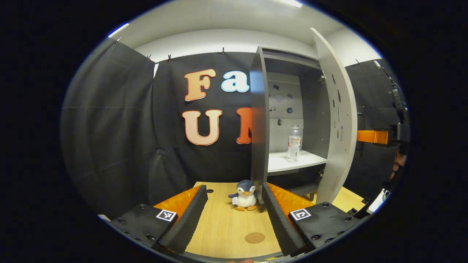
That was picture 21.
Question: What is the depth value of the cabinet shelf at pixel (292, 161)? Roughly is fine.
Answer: About 20 inches.

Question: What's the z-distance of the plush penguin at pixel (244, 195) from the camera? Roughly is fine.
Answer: About 22 inches.

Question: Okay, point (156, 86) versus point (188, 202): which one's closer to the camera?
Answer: Point (188, 202).

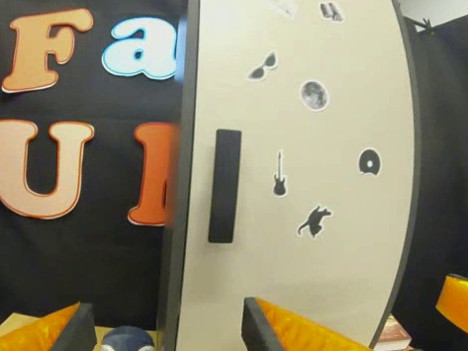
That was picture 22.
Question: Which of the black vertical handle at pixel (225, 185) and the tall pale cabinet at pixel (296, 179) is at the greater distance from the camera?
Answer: The tall pale cabinet.

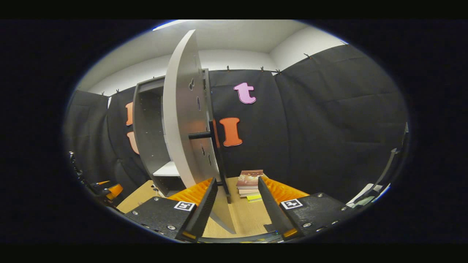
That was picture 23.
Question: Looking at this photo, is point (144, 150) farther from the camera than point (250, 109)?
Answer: No.

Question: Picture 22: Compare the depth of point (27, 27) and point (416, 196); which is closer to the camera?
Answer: Point (416, 196).

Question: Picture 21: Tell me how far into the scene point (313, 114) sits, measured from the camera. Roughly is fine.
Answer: About 23 inches.

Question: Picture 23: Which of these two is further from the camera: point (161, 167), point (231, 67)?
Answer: Point (231, 67).

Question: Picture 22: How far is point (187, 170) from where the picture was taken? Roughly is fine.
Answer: About 15 inches.

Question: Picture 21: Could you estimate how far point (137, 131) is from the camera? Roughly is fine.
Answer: About 26 inches.

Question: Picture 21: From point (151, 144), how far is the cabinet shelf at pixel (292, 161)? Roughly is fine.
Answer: About 40 inches.

